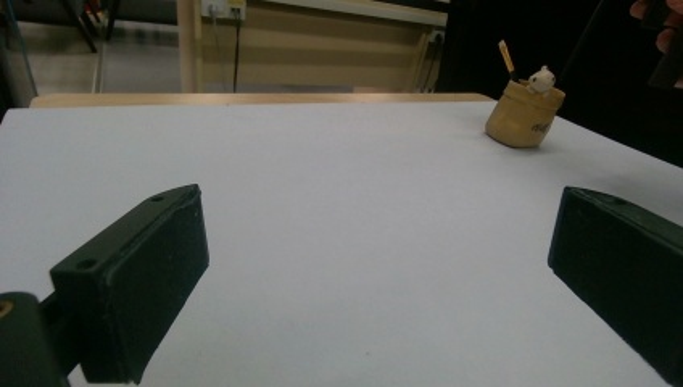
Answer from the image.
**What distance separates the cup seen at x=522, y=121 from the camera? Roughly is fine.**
Approximately 45 centimeters.

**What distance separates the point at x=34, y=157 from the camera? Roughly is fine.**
Approximately 27 centimeters.

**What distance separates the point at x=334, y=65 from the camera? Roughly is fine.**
Approximately 174 centimeters.

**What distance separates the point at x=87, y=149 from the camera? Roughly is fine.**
Approximately 29 centimeters.

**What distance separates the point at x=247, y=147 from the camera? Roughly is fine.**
Approximately 34 centimeters.

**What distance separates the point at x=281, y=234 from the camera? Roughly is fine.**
Approximately 24 centimeters.

